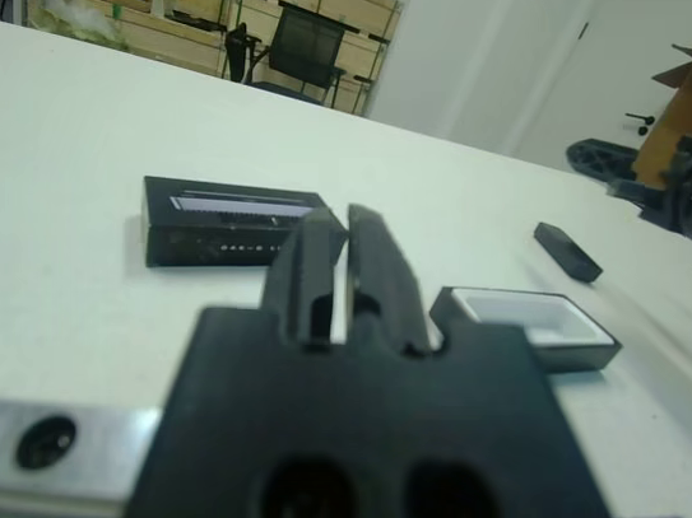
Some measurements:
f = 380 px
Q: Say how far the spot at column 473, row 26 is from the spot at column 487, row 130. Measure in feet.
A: 2.2
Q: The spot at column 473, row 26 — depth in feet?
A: 7.6
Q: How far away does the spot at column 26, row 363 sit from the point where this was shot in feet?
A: 0.4
